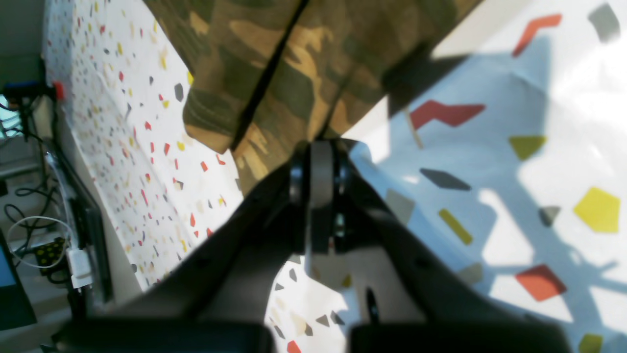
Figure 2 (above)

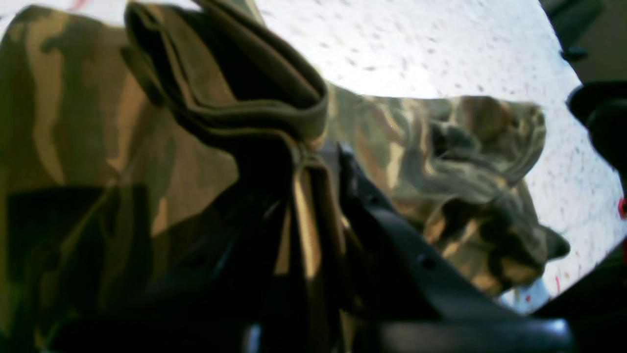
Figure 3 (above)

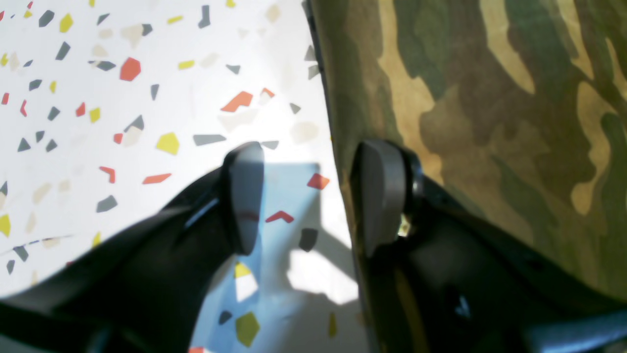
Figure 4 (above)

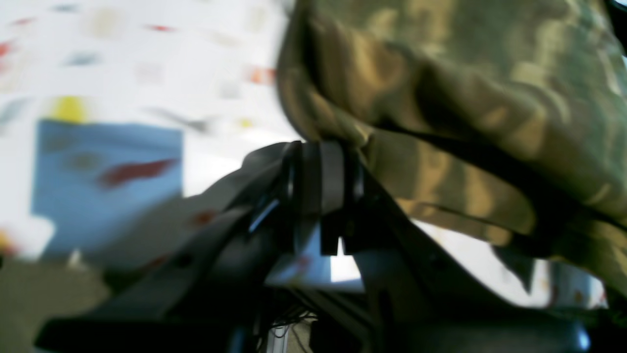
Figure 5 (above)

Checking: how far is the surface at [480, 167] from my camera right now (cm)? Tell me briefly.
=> About 15.7 cm.
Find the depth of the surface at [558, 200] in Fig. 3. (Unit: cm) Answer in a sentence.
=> It's 35.7 cm away.
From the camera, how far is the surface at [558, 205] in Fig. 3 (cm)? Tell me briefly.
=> Looks like 35.3 cm.
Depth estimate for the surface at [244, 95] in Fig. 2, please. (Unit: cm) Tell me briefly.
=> 15.4 cm, roughly.
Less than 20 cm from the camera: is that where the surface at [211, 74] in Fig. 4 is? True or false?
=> True
